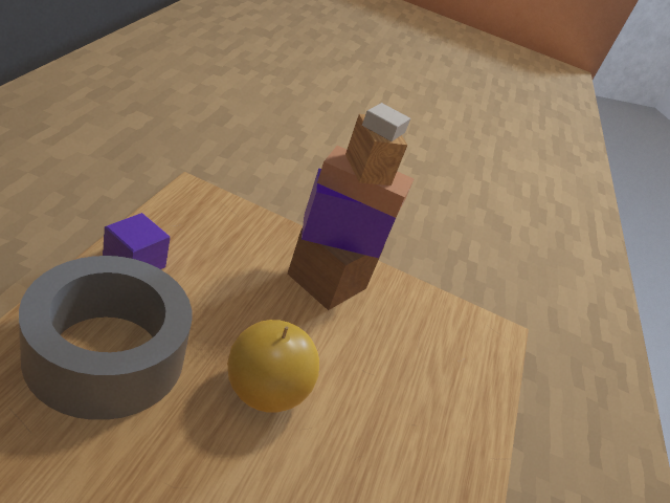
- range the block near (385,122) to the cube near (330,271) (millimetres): 143
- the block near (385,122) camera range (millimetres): 475
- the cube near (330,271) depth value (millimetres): 545
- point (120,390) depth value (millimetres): 404
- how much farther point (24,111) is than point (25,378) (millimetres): 249
